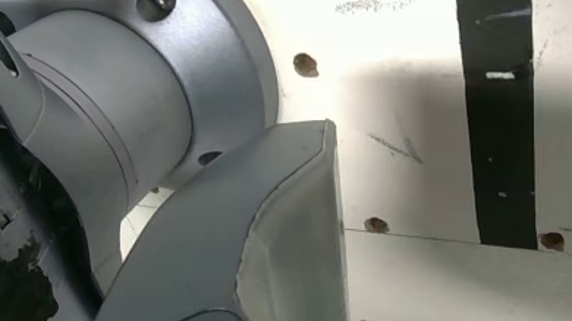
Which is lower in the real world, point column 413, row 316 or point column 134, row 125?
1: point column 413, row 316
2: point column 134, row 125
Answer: 1: point column 413, row 316
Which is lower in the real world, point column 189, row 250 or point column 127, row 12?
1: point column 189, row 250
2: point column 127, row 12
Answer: 2: point column 127, row 12
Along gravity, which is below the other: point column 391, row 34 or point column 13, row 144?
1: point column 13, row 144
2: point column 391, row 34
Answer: 2: point column 391, row 34
